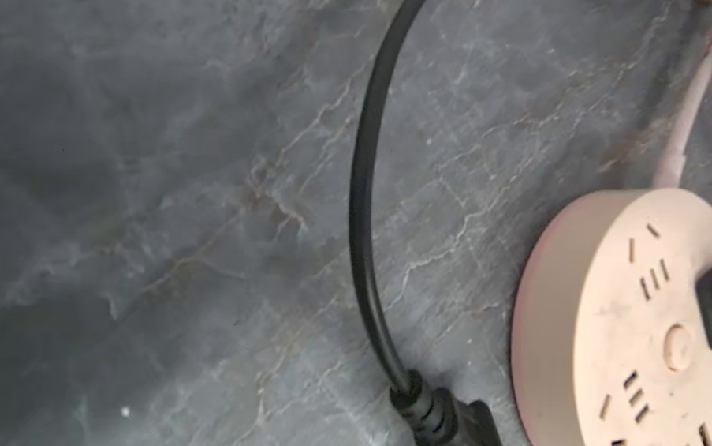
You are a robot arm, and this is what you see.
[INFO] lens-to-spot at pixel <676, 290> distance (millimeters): 181
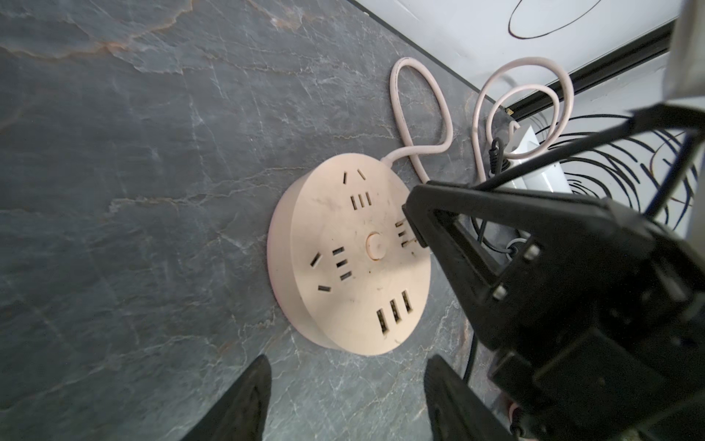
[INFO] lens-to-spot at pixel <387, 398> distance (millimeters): 165
